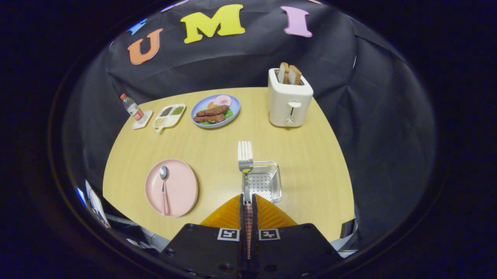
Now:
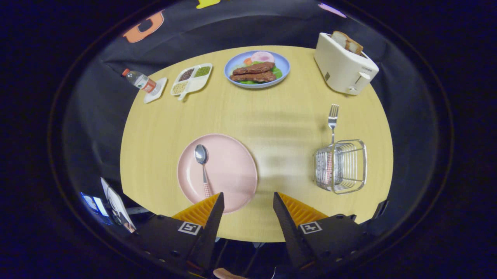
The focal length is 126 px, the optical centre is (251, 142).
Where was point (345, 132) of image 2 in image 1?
[281, 160]
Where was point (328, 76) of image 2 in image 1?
[269, 112]
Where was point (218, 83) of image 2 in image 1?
[186, 122]
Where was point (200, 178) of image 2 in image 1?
[160, 188]
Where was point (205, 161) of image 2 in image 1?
[165, 178]
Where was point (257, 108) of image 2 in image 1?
[207, 142]
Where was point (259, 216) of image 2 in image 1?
hidden
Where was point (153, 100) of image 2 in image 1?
[139, 128]
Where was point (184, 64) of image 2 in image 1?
[167, 101]
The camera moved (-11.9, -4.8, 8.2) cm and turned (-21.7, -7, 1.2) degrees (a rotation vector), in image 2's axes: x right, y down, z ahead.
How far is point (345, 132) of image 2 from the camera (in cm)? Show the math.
Same point in image 1: (281, 160)
Lens distortion: too large to triangulate
Estimated depth ≈ 26.8 cm
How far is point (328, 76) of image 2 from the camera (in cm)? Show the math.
Same point in image 1: (269, 112)
Lens distortion: too large to triangulate
Estimated depth ≈ 26.6 cm
